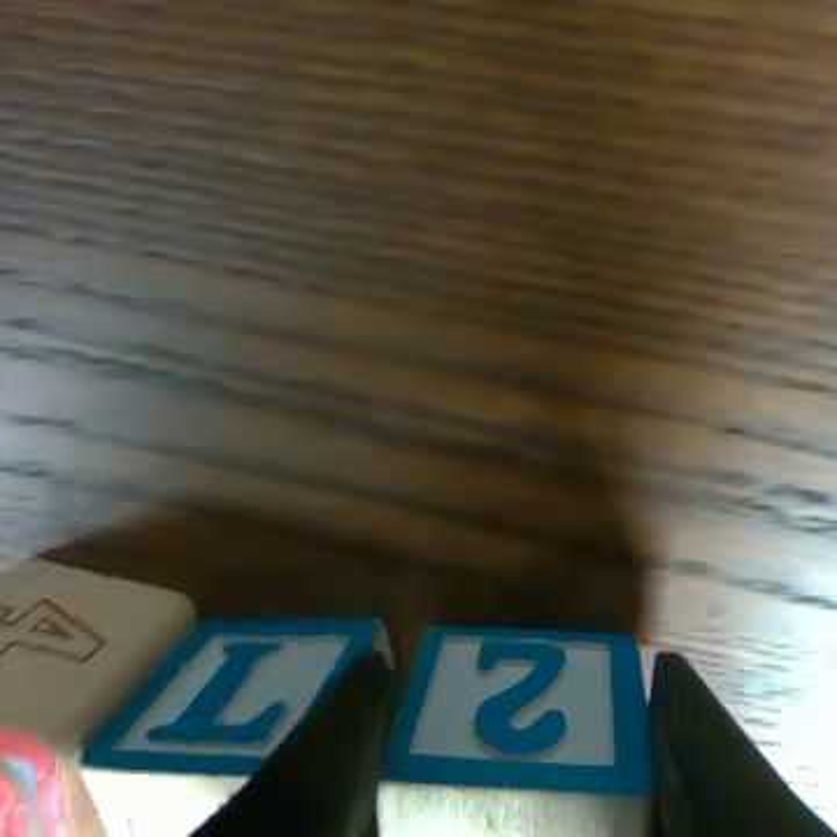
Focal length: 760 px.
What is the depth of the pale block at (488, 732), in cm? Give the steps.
Real span ≈ 2.7 cm
Opposite edges: (396, 732), (647, 732)
Span in the image = 647 - 396 = 251 px
Depth = focal length · real span / span in the image = 760 · 2.7 / 251 = 8.2 cm
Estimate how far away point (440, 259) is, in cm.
9.1
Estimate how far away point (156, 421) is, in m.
0.106
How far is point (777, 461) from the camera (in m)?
0.093
